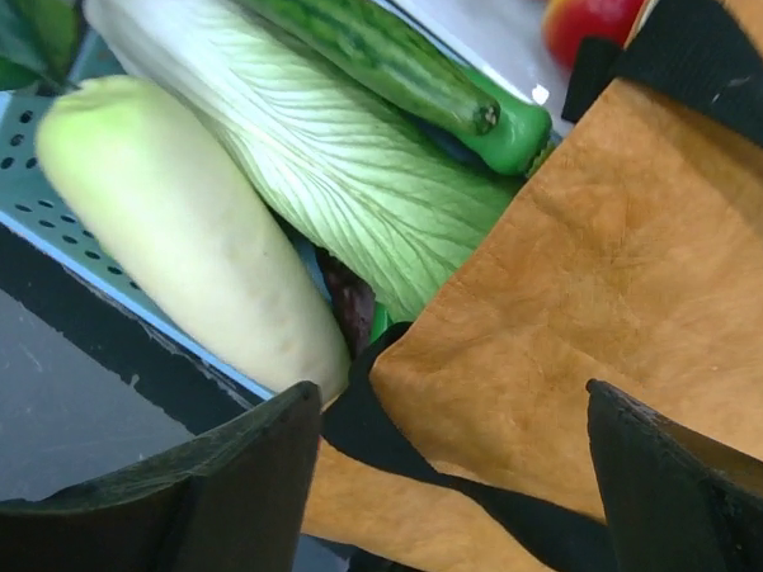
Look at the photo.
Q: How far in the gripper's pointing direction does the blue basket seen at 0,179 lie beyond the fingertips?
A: 17.0 centimeters.
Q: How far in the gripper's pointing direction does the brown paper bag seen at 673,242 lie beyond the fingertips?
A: 5.6 centimeters.
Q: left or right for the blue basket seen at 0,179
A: Left.
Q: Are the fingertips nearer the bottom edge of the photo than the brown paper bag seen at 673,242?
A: Yes.
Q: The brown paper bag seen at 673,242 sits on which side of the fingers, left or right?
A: Right.
